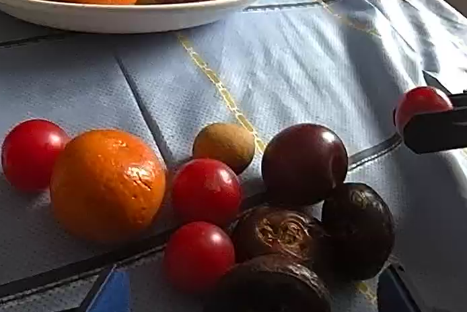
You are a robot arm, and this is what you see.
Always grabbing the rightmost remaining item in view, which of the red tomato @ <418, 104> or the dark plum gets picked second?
the dark plum
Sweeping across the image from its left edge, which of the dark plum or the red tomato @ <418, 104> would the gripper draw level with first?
the dark plum
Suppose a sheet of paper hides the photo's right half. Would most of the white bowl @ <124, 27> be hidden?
no
